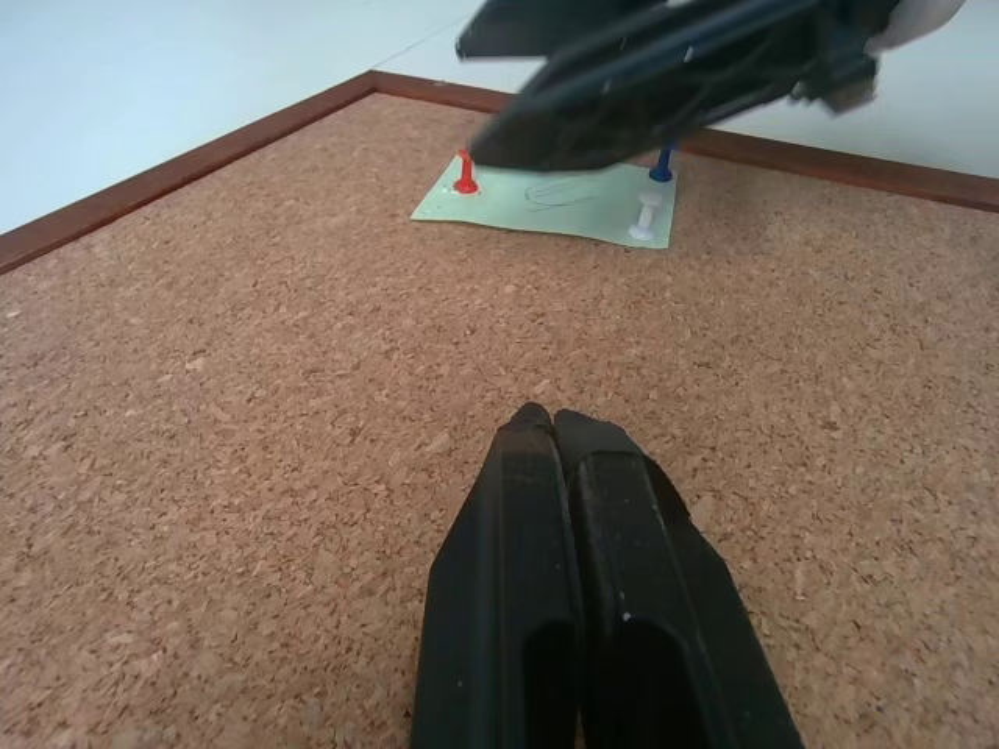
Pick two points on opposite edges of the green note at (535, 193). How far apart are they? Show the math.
Real size ~ 7.4 cm
Edges: (437, 181), (671, 210)
Apparent size = sqrt((671 - 437)**2 + (210 - 181)**2) = 236 px
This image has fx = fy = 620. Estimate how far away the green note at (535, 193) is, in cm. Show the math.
Distance from the camera = focal length * real size / apparent size = 620 * 7.4 / 236 = 19.4 cm
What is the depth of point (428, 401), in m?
0.126
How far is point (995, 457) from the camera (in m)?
0.112
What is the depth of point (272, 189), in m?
0.199
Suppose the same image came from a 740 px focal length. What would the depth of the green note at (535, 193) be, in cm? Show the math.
Distance from the camera = focal length * real size / apparent size = 740 * 7.4 / 236 = 23.2 cm
